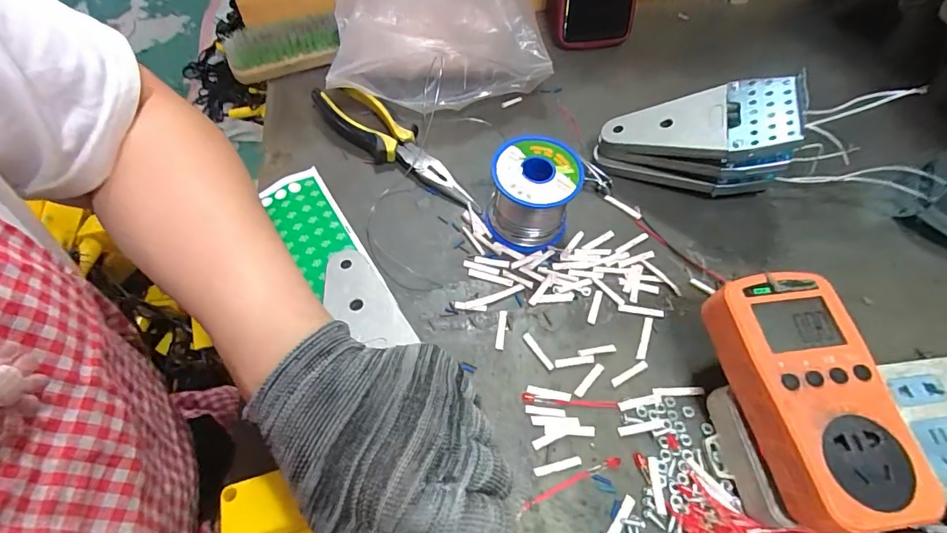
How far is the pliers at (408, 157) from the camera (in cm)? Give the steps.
Edges: (315, 89), (481, 212)
Physical size parallel to the image plane ≈ 18.4 cm
Size in the image = √((481 − 315)² + (212 − 89)²) = 207 px
Focal length ≈ 460 px
Depth = focal length × physical size / size in the image = 460 × 18.4 / 207 = 40.9 cm
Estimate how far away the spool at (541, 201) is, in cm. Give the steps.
Edges: (534, 135), (534, 252)
Physical size parallel to the image plane ≈ 9.1 cm
Size in the image = 252 − 135 = 117 px
Depth = focal length × physical size / size in the image = 460 × 9.1 / 117 = 35.8 cm
